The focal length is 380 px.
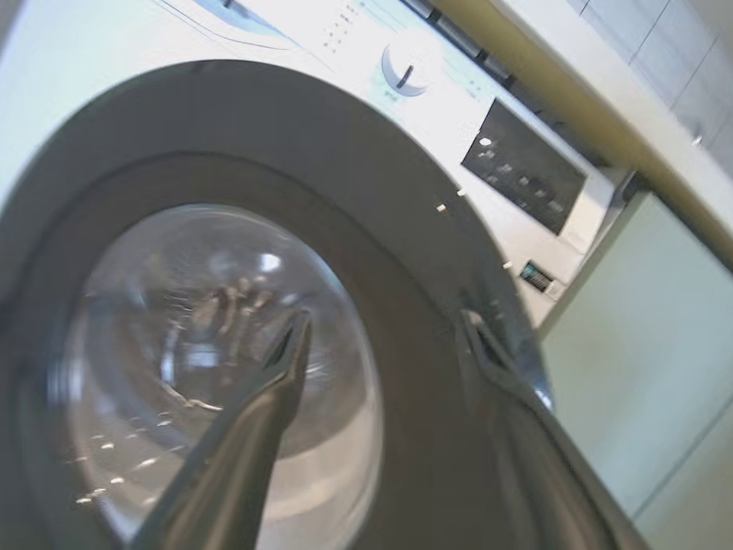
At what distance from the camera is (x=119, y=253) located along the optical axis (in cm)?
35.7

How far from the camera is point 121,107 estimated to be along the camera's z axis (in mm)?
309

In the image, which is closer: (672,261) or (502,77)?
(502,77)

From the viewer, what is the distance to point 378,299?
39.4cm

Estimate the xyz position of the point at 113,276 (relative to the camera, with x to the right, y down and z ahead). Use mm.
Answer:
(-242, 2, 363)

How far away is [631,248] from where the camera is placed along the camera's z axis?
0.419m

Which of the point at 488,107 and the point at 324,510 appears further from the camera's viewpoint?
the point at 324,510

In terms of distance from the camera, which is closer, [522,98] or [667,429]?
[522,98]

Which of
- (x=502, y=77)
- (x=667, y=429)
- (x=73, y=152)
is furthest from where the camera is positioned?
(x=667, y=429)

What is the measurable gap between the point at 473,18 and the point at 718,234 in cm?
38.8

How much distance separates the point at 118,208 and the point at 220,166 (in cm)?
9.8

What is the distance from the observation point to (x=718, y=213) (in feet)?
1.285

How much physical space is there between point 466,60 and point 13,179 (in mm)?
423

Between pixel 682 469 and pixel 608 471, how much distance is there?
160mm

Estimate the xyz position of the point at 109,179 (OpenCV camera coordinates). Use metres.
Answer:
(-0.223, -0.082, 0.325)

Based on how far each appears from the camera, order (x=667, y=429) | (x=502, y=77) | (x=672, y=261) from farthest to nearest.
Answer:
(x=667, y=429)
(x=672, y=261)
(x=502, y=77)

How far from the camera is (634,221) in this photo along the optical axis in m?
0.410

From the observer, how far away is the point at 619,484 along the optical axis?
1.761 feet

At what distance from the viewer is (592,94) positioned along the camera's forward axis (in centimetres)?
33.7

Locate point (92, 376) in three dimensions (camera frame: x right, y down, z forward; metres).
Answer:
(-0.273, 0.102, 0.377)

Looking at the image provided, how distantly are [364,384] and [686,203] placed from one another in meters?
0.425

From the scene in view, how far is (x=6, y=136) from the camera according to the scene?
0.997ft

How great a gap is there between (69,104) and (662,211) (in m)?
0.607
